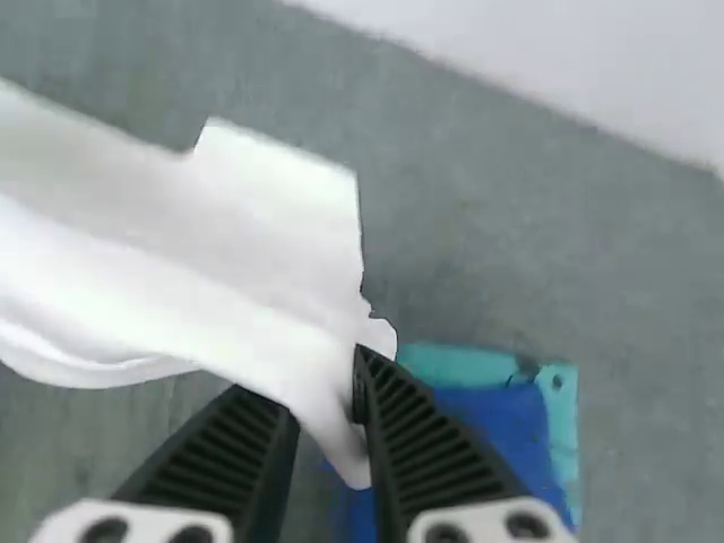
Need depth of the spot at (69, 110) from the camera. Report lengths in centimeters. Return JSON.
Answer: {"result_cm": 36.1}
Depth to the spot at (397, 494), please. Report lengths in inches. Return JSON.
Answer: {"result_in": 3.3}
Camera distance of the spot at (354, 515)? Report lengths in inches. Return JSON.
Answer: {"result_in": 12.6}
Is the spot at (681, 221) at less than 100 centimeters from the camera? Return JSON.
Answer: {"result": true}
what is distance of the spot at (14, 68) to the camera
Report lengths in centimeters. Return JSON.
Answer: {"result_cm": 35.8}
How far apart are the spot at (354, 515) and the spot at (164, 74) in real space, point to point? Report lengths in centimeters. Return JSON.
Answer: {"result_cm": 34.6}
